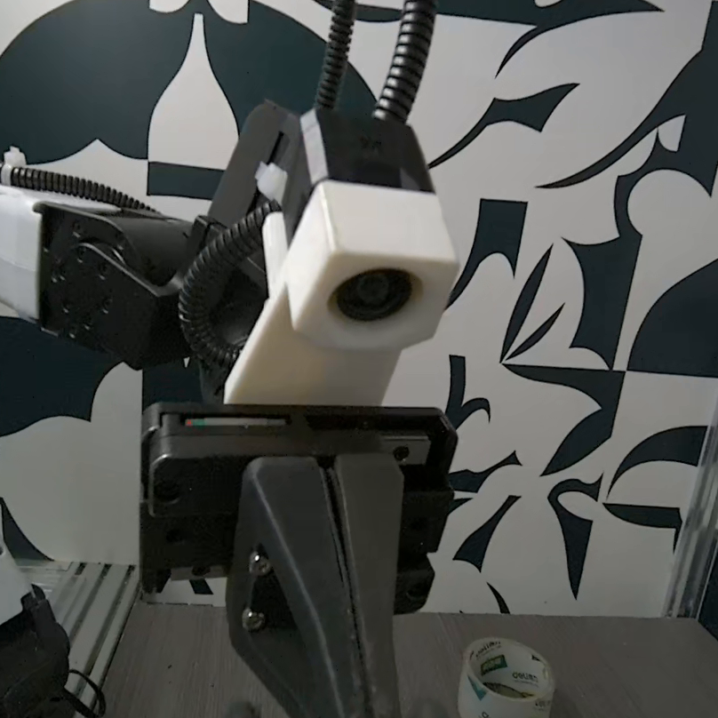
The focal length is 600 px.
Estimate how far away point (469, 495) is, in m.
0.780
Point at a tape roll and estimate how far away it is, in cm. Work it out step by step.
Position in the image: (505, 702)
Edge pixels: (458, 684), (553, 700)
Span in pixels = sqrt((553 - 458)^2 + (700 - 684)^2) = 96 px
Physical span ≈ 8.6 cm
Distance from the camera = focal length * physical span / span in pixels = 600 * 8.6 / 96 = 53.8 cm
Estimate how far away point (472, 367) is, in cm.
73.6
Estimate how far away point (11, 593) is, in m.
0.412
